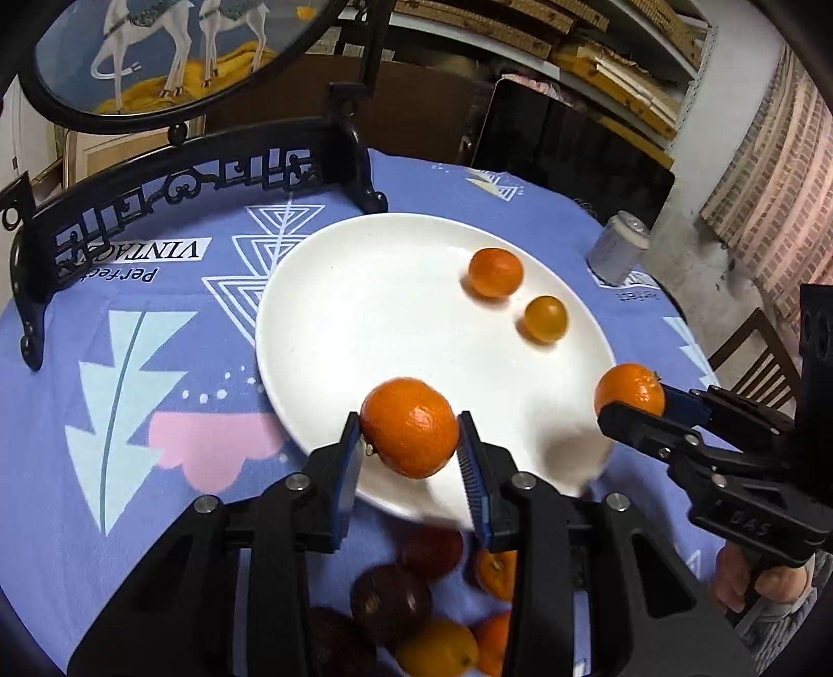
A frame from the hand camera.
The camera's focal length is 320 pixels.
1. If you crop this photo a little at a time from the top edge, which of the orange tangerine @ column 495, row 272 or the mandarin @ column 410, row 427 gets cut off first?
the orange tangerine
2. Does hugging the right side of the frame give less or more clearance from the yellower kumquat than hugging the left side?
less
3. If the mandarin @ column 410, row 427 and the yellower kumquat swapped places, which way would the mandarin @ column 410, row 427 have to move across the image, left or right?
right
4. Is the sign of range_to(the yellower kumquat) minus range_to(the mandarin @ column 410, row 427) positive or negative?
positive
